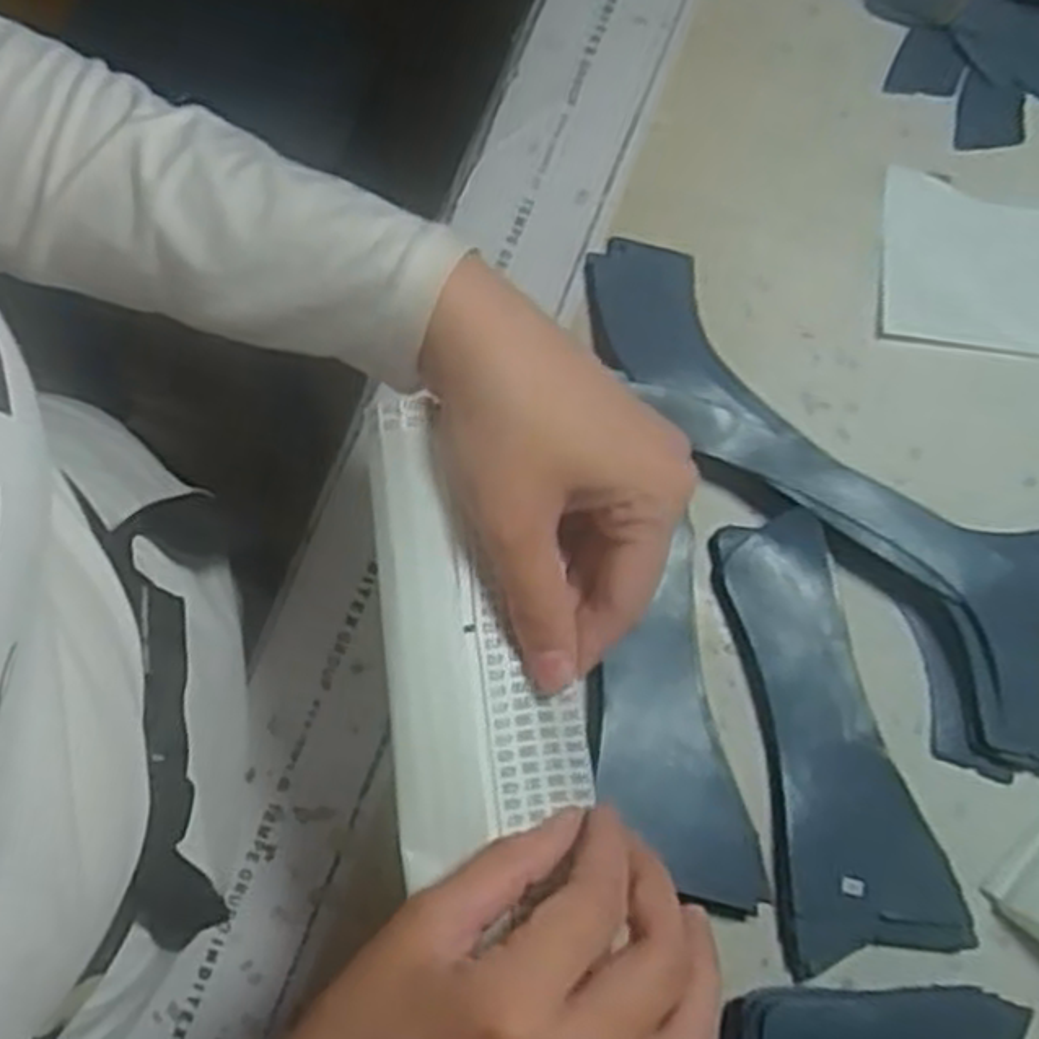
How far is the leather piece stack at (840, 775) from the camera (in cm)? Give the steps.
Edges: (795, 509), (879, 946)
True span ≈ 17.3 cm
Span in pixels = √((879 - 795)² + (946 - 509)²) = 445 px
Focal length ≈ 1130 px
Distance = focal length × true span / span in pixels = 1130 × 17.3 / 445 = 43.9 cm
